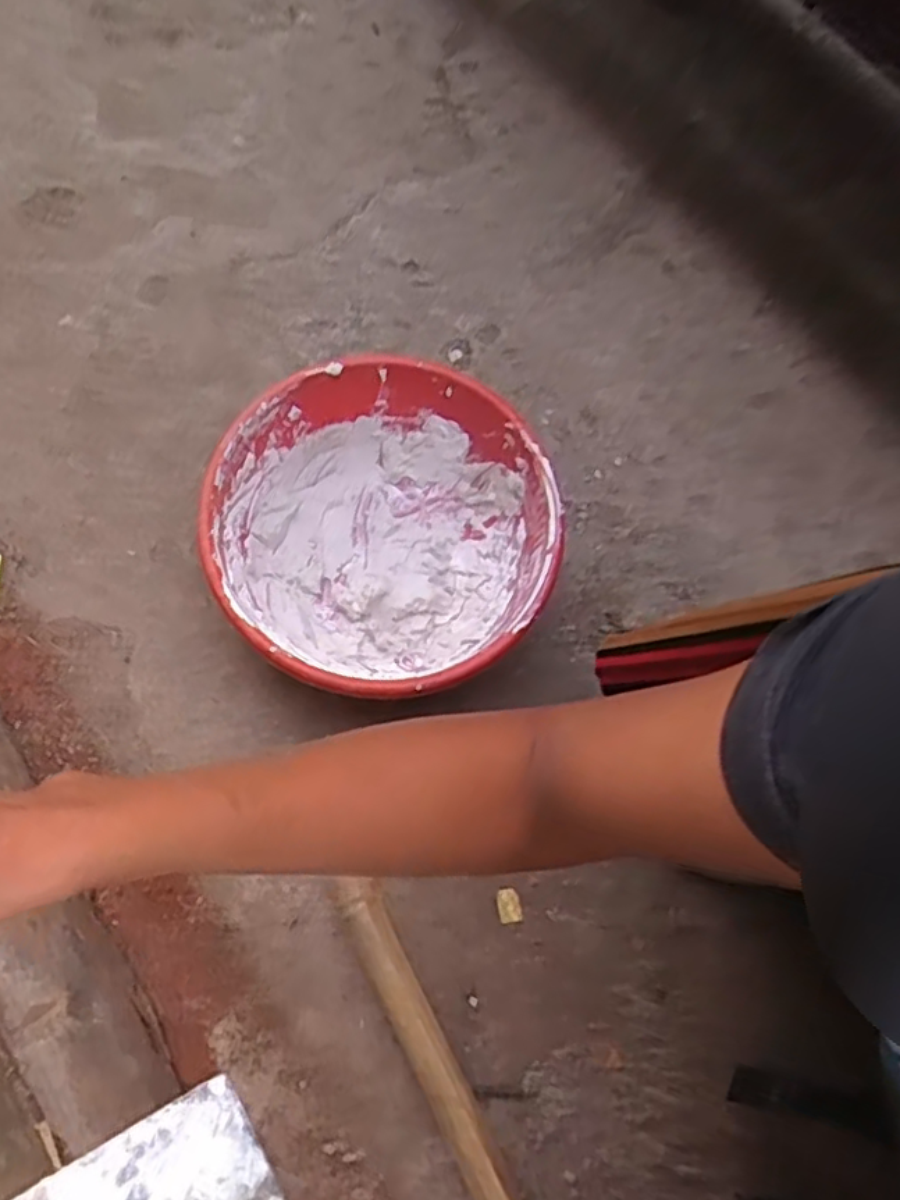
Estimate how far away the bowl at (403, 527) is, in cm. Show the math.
Opposite edges: (197, 527), (564, 527)
True size ≈ 28.3 cm
Apparent size = 564 − 197 = 367 px
Focal length ≈ 790 px
Distance = focal length × true size ÷ apparent size = 790 × 28.3 ÷ 367 = 60.9 cm
